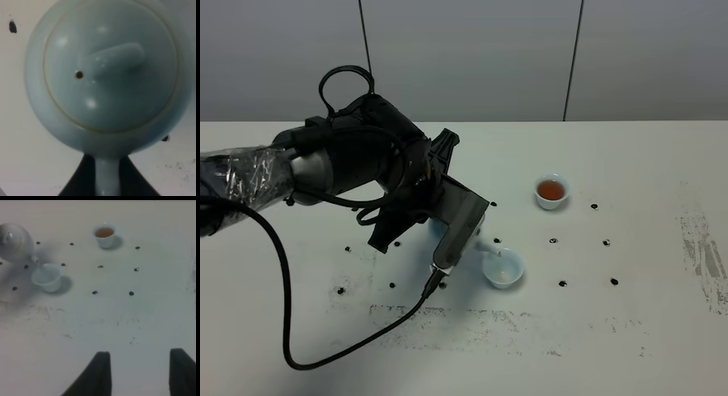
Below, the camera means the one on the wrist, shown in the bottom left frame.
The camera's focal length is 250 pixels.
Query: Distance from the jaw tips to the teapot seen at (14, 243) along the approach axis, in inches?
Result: approx. 14.0 in
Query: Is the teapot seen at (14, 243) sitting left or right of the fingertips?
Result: left
